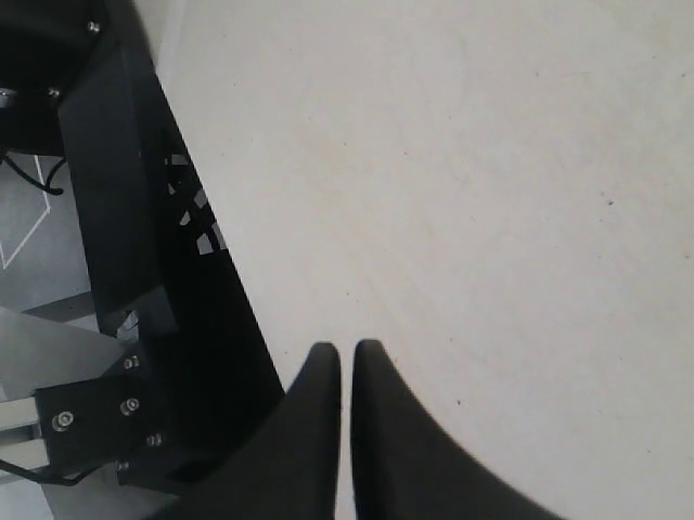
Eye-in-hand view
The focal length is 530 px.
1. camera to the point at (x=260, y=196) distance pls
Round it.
34 centimeters or so.
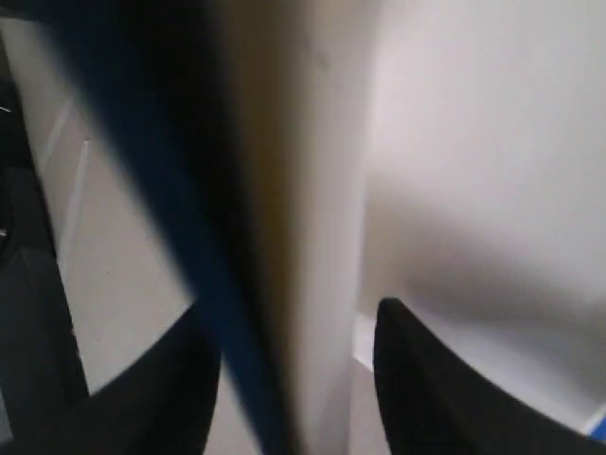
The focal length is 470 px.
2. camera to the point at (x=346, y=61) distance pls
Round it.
20 centimeters or so.
